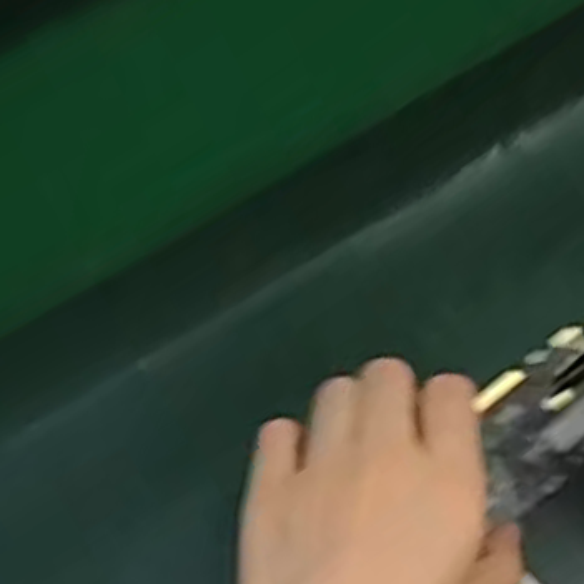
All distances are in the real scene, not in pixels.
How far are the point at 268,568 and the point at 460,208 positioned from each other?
0.647ft

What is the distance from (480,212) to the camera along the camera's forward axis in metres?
0.455

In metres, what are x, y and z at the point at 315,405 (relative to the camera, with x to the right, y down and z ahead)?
(0.008, 0.038, 0.364)

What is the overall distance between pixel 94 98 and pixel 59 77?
2.5cm

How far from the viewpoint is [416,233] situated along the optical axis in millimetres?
454

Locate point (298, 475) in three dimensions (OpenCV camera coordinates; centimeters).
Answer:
(0.2, 5.7, 33.8)

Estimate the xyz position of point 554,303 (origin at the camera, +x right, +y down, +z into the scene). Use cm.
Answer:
(10.6, 0.5, 43.7)

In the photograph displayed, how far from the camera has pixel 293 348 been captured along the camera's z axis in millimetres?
434

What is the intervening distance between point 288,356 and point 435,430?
0.346ft

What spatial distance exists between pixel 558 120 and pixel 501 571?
0.682ft

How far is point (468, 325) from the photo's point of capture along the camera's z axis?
1.435 feet

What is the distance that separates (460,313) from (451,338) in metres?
0.012

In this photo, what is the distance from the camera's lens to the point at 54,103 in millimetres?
659

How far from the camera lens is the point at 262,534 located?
0.327 meters

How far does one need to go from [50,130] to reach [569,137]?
324mm

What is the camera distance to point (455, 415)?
0.345 meters

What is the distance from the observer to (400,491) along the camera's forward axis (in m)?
0.324

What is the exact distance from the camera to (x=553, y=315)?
1.426 ft
